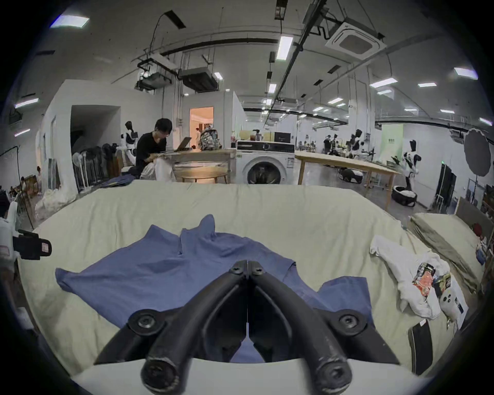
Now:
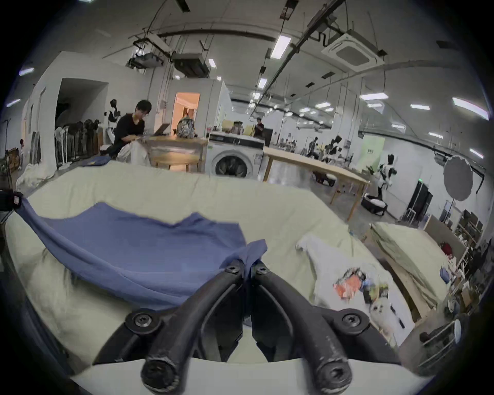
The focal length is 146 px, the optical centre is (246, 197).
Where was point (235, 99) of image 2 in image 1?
[248, 108]
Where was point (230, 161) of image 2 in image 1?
[259, 169]
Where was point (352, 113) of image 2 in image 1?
[366, 104]
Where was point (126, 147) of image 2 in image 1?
[149, 166]
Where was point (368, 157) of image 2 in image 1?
[390, 147]
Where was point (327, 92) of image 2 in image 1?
[336, 87]
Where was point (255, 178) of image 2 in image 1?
[291, 183]
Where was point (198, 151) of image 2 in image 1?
[225, 162]
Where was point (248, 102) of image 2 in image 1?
[260, 109]
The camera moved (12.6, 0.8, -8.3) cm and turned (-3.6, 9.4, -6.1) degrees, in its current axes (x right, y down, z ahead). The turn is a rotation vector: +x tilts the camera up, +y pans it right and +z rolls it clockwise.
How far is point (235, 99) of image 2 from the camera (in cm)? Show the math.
Match in image 1: (248, 108)
Lens distortion: too large to triangulate
Depth by eye: about 712.8 cm
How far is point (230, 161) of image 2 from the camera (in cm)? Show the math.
Match in image 1: (259, 169)
Lens distortion: small
Corrected for the turn = (259, 169) rotated by (3.6, -9.4, 6.1) degrees = (238, 160)
Disparity in x = 238 - 230 = 8 px, too small to triangulate
Depth by eye: about 154.8 cm
